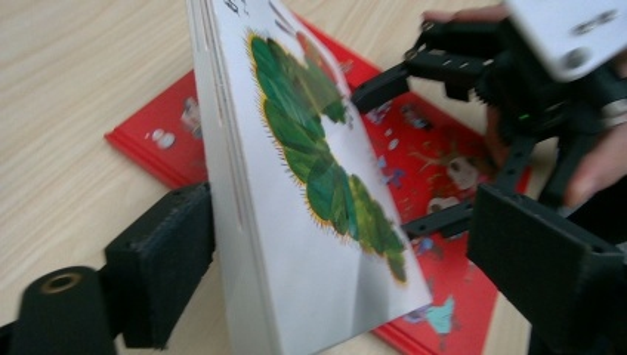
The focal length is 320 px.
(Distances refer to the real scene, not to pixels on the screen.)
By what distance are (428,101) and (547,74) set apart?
10.9cm

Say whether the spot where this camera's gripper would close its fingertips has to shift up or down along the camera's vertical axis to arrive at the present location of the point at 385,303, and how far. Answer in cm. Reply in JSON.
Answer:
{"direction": "down", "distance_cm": 4.8}

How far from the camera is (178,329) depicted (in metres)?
0.159

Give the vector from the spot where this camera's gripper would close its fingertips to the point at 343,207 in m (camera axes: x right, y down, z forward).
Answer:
(0.004, 0.006, 0.031)

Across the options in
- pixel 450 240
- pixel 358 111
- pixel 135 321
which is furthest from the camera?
pixel 358 111

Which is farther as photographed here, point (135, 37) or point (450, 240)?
point (135, 37)

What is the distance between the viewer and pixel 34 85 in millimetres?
199

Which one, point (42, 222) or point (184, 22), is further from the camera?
point (184, 22)

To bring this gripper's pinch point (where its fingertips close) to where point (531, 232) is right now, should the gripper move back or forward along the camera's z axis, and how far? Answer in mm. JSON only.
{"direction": "back", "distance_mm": 38}

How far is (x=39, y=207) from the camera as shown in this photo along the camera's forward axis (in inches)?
6.65

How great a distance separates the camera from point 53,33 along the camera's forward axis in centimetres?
21.8

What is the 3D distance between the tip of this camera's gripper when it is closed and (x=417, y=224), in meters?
0.086

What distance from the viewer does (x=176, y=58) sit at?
0.763 ft

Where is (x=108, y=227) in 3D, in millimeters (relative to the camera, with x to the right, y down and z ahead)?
(-111, 27, 173)

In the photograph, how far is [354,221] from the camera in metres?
0.147

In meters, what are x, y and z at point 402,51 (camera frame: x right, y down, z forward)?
(0.082, -0.116, 0.294)

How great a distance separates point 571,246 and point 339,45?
0.233 metres

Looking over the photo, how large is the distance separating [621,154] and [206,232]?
19.6 cm

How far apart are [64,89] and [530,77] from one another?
268 millimetres

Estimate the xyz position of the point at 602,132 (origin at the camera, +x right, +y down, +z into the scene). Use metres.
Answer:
(0.143, -0.022, 0.158)

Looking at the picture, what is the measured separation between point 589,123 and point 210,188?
17.9 centimetres

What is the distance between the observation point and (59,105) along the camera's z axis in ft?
0.645

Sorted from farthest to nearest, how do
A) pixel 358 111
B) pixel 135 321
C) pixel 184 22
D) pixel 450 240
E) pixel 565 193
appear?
1. pixel 184 22
2. pixel 358 111
3. pixel 450 240
4. pixel 565 193
5. pixel 135 321

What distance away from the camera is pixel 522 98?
17.0cm

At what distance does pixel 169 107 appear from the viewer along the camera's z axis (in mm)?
200

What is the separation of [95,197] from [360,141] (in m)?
0.157
